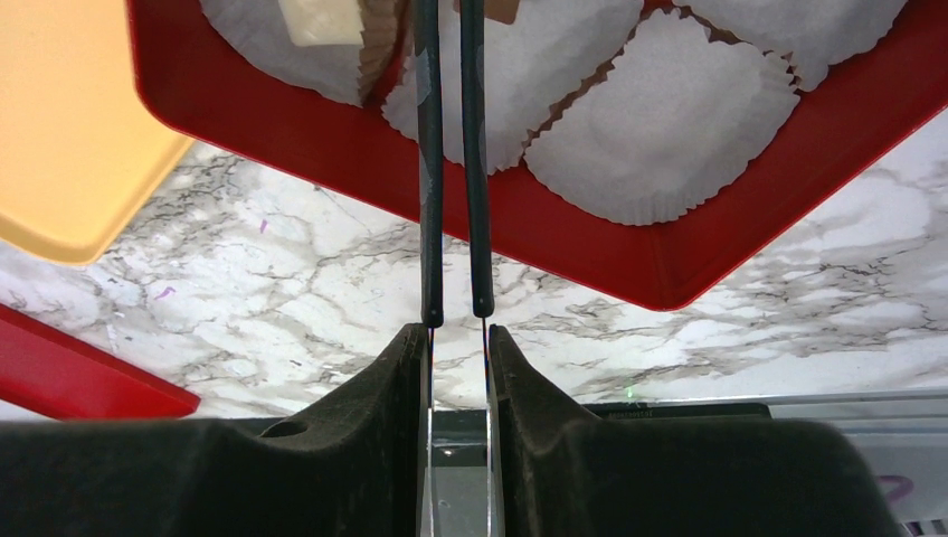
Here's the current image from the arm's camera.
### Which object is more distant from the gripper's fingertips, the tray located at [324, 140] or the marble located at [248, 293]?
the marble

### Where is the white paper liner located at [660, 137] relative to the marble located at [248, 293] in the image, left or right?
right

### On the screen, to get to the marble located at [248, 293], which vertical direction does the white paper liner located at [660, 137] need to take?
down

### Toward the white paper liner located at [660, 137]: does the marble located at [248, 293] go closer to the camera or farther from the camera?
closer

